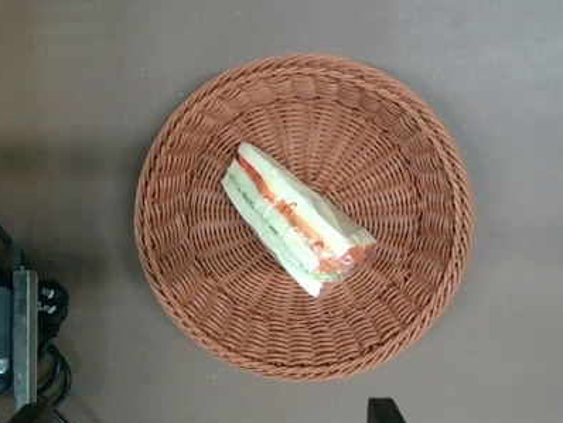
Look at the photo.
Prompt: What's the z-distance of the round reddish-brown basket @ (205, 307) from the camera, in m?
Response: 0.512

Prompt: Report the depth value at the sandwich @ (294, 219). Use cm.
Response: 42.3

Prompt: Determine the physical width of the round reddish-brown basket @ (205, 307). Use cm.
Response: 29.0

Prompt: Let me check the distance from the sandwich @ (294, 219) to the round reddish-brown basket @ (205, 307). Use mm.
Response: 150

